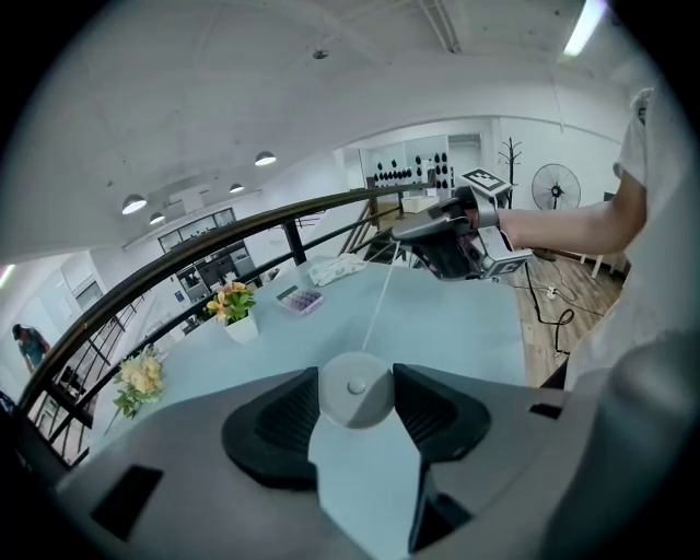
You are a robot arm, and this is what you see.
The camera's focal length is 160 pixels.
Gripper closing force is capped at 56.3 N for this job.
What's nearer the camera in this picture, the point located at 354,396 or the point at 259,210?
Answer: point located at 354,396
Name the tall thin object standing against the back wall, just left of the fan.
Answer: It is a black coat rack.
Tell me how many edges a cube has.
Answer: A cube has 12 edges.
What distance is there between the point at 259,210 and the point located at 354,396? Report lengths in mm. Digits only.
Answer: 7144
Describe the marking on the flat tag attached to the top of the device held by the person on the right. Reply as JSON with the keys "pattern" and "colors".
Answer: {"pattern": "blocky square code marker", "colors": ["black", "white"]}
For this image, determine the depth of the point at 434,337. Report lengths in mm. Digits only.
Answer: 291
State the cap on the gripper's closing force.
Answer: 56.3 N
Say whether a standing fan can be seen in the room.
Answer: Yes, it can.
